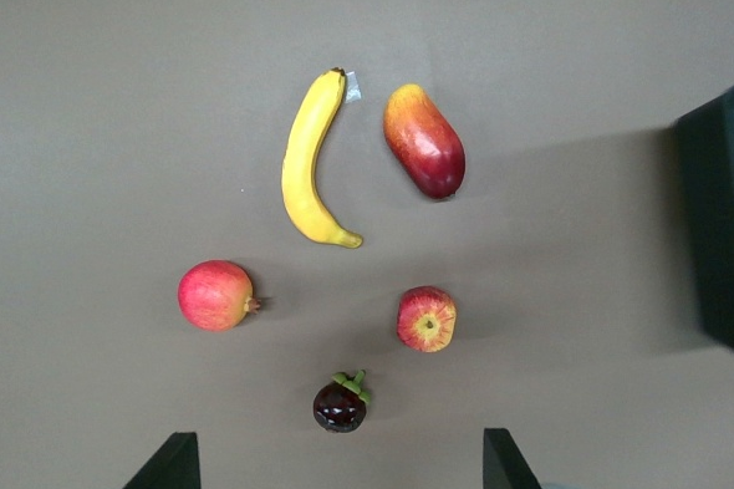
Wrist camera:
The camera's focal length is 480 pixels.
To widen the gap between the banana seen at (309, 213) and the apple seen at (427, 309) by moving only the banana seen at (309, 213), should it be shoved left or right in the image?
left
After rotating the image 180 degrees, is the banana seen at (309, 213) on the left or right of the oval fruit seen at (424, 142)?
right
